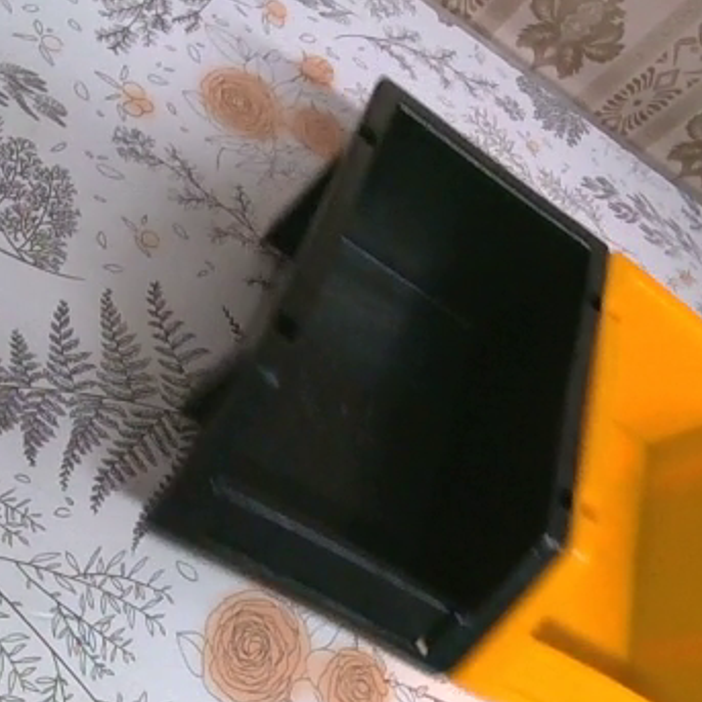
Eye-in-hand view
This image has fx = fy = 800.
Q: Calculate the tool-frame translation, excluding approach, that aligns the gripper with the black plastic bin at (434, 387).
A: Right by 4.9 cm and down by 9.1 cm
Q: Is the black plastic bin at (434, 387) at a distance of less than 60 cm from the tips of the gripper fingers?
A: Yes
